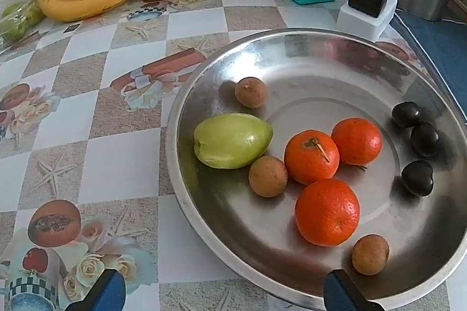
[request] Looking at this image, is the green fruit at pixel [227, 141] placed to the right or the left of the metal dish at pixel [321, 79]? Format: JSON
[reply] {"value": "left"}
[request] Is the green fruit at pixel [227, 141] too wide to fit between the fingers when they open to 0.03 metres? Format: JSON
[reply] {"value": true}
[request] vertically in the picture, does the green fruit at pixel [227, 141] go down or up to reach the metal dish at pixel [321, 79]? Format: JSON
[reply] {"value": "up"}
